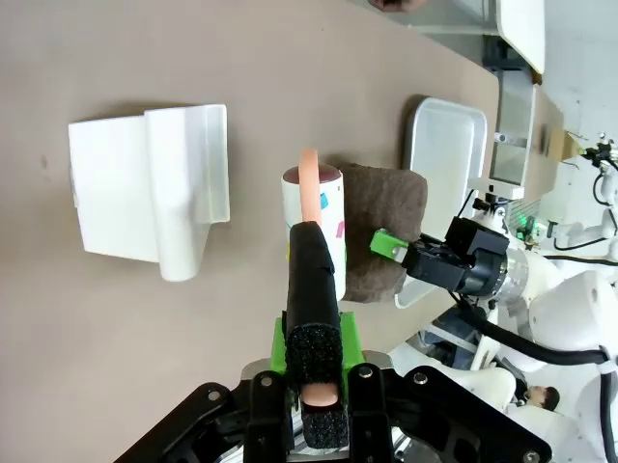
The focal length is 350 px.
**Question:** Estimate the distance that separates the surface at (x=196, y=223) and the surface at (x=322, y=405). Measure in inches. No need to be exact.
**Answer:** 6 inches.

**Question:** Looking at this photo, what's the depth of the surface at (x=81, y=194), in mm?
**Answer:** 223 millimetres.

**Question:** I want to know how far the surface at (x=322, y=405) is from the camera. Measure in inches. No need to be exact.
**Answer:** 5 inches.

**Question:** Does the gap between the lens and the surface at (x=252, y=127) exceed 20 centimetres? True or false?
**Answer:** True.

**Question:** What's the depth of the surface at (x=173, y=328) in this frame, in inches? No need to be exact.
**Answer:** 13 inches.

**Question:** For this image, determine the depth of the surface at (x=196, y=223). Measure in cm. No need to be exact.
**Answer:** 23 centimetres.

